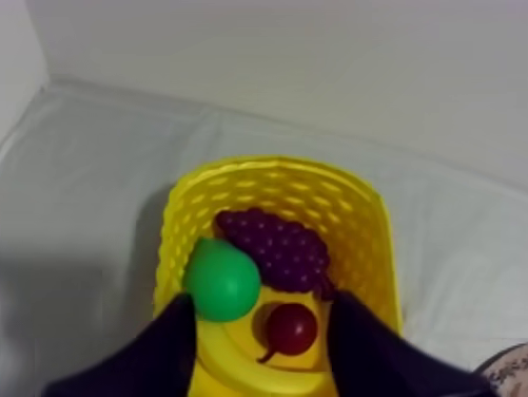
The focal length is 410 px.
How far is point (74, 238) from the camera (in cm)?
42.7
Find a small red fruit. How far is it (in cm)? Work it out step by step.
Pixel: (292, 326)
Edges: (264, 333), (317, 333)
Apparent size = 317 - 264 = 53 px
Physical size ≈ 5.0 cm
Depth = focal length * physical size / apparent size = 410 * 5.0 / 53 = 38.7 cm
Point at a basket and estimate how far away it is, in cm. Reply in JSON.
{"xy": [365, 227], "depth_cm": 37.8}
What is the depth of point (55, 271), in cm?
40.6
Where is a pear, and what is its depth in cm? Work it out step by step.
Pixel: (220, 281)
Edges: (209, 322), (234, 246)
Apparent size = sqrt((234 - 209)^2 + (322 - 246)^2) = 80 px
Physical size ≈ 7.2 cm
Depth = focal length * physical size / apparent size = 410 * 7.2 / 80 = 36.9 cm
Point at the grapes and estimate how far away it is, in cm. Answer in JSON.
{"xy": [280, 248], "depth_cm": 39.3}
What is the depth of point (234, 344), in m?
0.358
